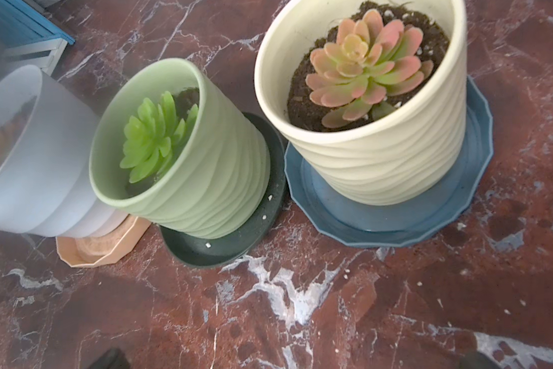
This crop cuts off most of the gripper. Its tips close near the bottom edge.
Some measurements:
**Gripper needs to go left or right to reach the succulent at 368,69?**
right

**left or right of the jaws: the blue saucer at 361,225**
right

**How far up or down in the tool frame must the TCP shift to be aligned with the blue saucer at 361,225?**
down: 4.4 centimetres

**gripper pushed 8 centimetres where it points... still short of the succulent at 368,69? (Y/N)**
Y

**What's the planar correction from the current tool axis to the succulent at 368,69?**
right: 3.8 centimetres; up: 5.4 centimetres

